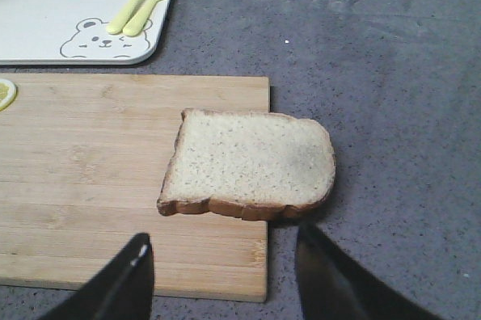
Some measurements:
### Side offset from my fingertips to the plain bread slice?
Right: 0.020 m

### Tell me how much farther the gripper must advance to line up with the plain bread slice.
[A] 0.210 m
[B] 0.453 m
[C] 2.112 m
[D] 0.979 m
A

